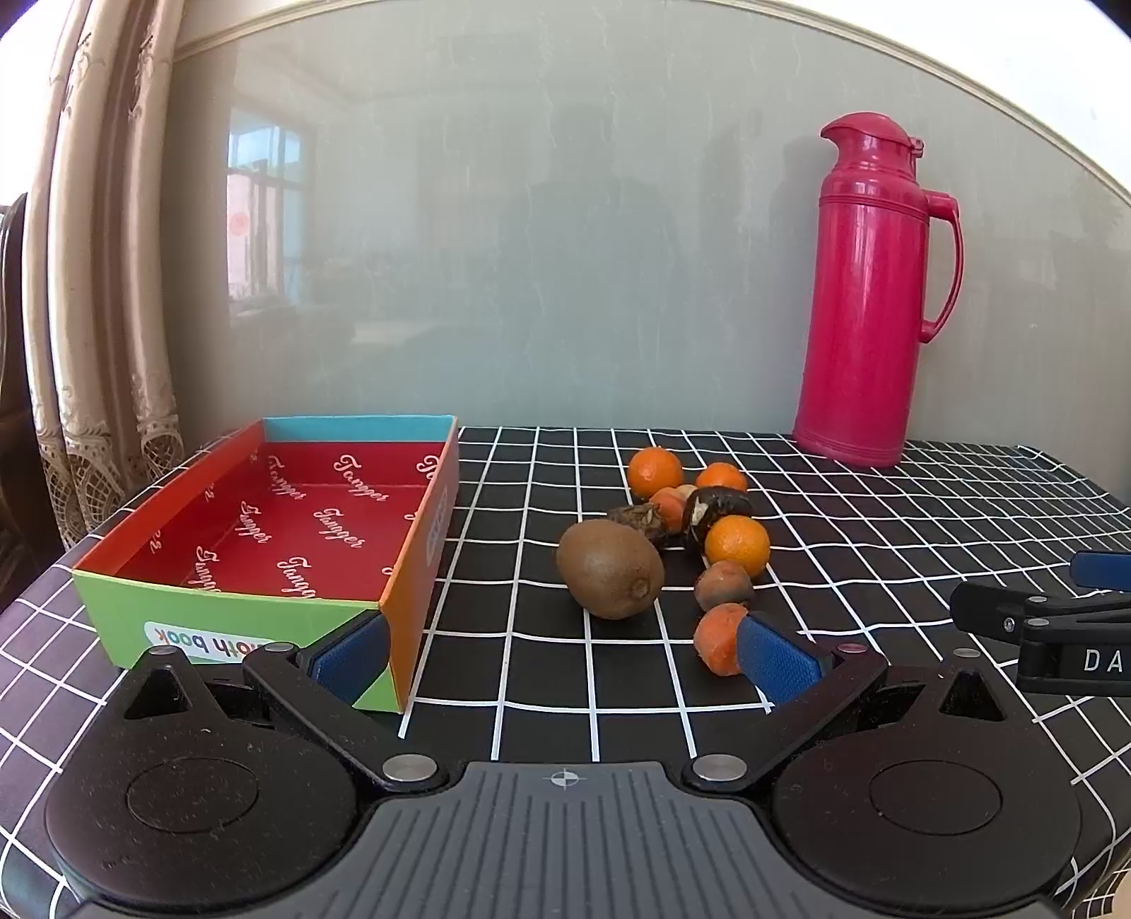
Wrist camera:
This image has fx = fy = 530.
Q: What translation vector, in mm, points from the camera to the brown kiwi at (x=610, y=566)? Axes: x right, y down, z forward.
A: (22, 38, 250)
Q: Suppose the camera sits at the origin with axes x right, y down, z forward. Where, in mm, is the tall pink thermos jug?
A: (312, -165, 458)
